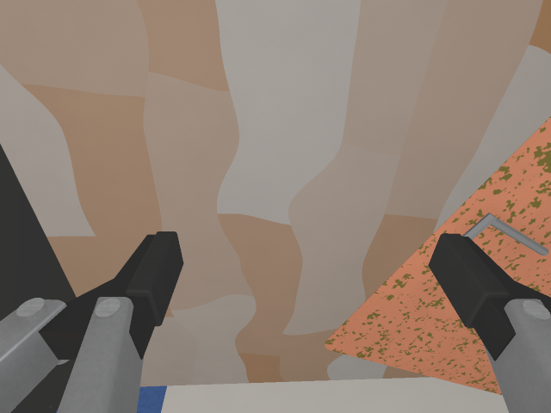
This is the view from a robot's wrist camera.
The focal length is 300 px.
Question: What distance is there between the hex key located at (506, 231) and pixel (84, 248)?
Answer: 0.293m

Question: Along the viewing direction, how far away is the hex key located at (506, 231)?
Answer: 0.208m

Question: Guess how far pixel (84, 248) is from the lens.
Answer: 0.204m

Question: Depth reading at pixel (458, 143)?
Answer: 0.175m

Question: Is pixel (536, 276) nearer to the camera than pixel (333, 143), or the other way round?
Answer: pixel (333, 143)

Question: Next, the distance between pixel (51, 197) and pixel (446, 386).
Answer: 0.646m

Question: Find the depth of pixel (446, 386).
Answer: 0.526m

